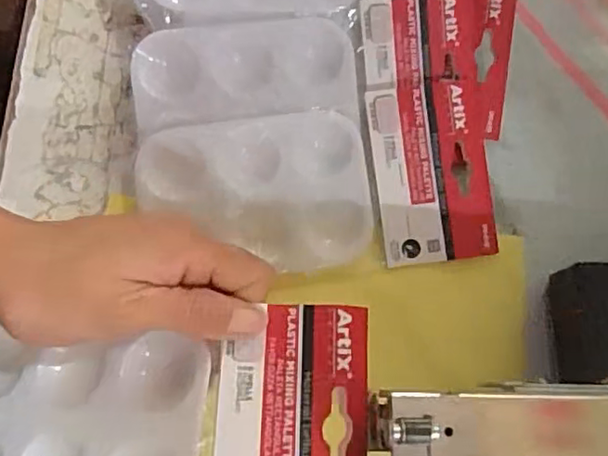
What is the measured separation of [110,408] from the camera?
257 mm

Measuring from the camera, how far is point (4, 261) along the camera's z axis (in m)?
0.23

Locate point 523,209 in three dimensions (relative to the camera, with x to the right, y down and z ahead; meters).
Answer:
(0.130, -0.011, 0.345)

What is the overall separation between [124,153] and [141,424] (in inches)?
6.44

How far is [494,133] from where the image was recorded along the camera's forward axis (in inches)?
13.75

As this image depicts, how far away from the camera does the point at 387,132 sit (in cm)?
33.0

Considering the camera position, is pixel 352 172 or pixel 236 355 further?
pixel 352 172

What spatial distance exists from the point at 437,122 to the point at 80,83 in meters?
0.21

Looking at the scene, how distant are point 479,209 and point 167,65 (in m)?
0.19

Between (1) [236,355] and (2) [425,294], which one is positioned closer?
(1) [236,355]

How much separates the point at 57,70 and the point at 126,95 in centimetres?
4.5

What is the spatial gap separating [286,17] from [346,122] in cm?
6.9

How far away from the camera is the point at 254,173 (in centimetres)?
32.5

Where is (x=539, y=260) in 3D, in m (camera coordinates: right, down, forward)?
(0.134, 0.018, 0.336)

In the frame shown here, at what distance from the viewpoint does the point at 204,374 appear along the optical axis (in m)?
0.25

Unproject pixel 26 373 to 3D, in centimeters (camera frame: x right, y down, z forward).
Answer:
(-12.0, 6.3, 27.0)

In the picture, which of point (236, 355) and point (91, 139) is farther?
point (91, 139)

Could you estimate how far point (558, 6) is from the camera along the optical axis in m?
0.38

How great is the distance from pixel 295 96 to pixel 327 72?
23 mm

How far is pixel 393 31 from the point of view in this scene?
0.33 m

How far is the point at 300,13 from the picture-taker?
32.8cm
